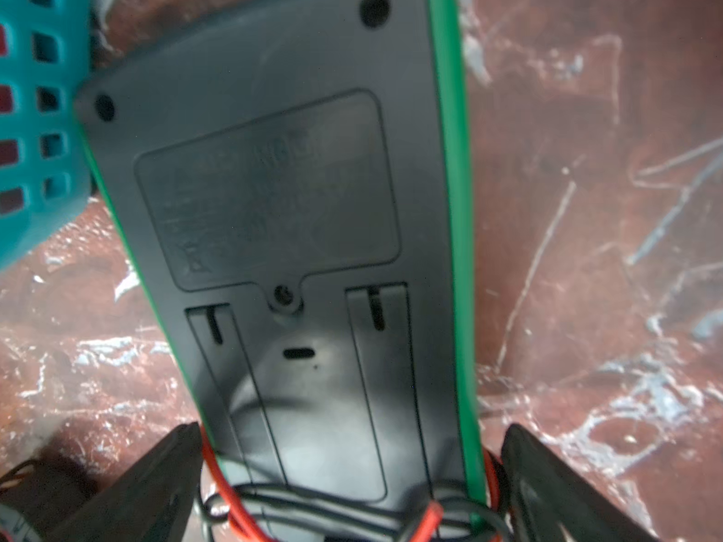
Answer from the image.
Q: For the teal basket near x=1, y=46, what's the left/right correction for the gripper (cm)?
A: 7.2 cm left
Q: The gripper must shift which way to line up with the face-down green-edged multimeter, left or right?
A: left
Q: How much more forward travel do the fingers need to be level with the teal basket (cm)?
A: 1.2 cm
